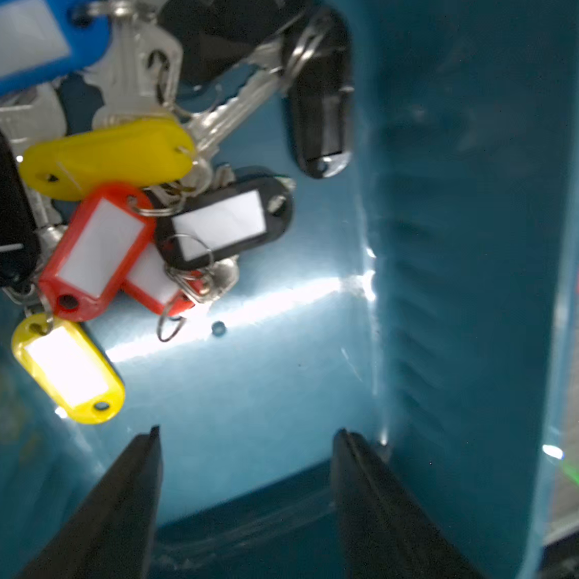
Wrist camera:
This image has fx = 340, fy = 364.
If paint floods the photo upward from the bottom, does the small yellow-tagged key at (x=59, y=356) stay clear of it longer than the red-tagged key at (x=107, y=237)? no
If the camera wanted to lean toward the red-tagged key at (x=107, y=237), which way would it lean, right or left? left
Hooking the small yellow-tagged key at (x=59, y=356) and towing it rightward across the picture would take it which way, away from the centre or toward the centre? toward the centre
